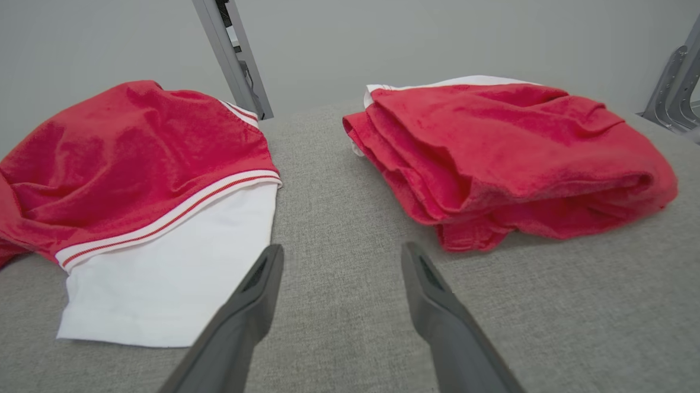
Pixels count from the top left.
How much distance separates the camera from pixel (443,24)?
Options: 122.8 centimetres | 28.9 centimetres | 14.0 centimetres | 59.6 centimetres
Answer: 59.6 centimetres
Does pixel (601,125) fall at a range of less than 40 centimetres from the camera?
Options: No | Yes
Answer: Yes
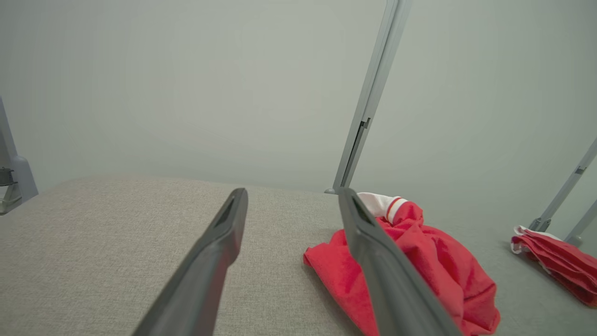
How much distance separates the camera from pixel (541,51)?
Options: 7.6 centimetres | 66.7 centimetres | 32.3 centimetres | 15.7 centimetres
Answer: 66.7 centimetres
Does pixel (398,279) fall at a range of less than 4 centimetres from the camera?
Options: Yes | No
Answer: No
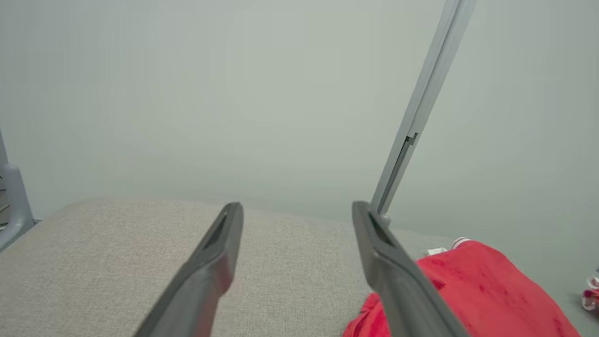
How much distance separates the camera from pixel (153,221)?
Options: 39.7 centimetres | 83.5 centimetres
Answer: 39.7 centimetres
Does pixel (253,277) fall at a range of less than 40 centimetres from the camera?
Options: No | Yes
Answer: Yes
